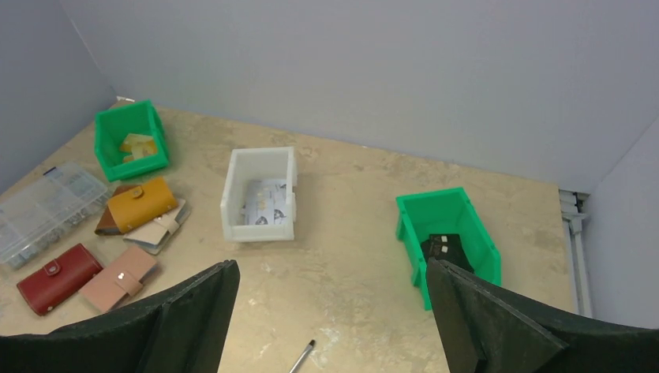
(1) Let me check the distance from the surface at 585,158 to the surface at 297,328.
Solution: about 23.6 inches
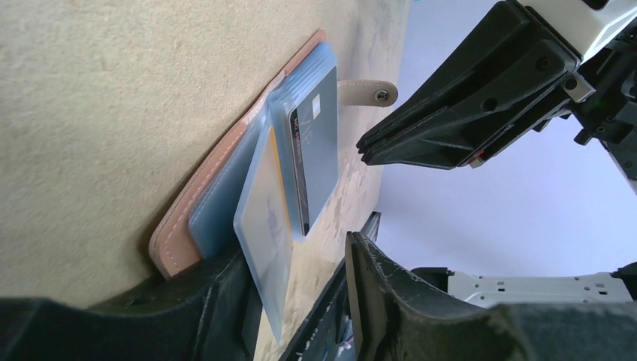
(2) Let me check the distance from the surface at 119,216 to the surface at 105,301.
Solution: about 0.9 inches
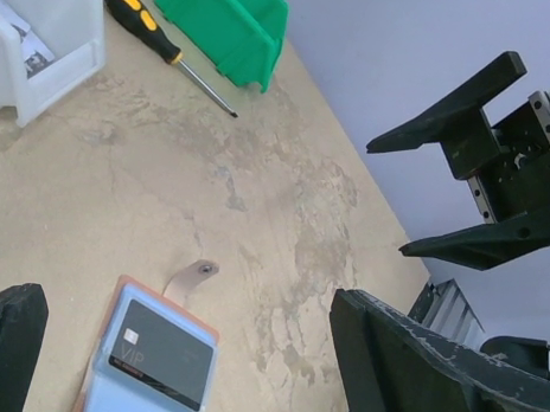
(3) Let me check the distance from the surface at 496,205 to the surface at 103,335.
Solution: about 12.6 inches
